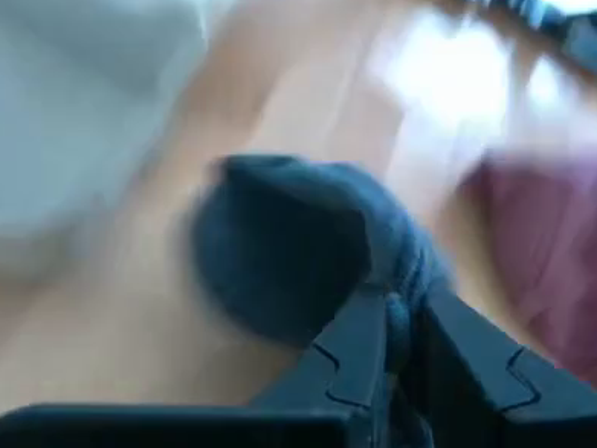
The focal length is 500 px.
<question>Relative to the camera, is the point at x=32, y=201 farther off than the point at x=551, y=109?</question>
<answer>No.</answer>
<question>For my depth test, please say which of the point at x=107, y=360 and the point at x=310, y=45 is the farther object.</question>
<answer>The point at x=310, y=45.</answer>
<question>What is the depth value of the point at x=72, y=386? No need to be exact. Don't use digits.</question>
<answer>Twenty-three centimetres.</answer>
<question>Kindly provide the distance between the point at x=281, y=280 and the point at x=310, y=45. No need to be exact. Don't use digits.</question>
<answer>Twenty-seven centimetres.</answer>
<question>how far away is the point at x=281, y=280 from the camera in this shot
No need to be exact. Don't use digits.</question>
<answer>Sixteen centimetres.</answer>
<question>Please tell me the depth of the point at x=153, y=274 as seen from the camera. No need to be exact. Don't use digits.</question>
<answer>Twenty-six centimetres.</answer>
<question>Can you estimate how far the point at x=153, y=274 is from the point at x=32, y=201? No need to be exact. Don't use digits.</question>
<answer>Seven centimetres.</answer>
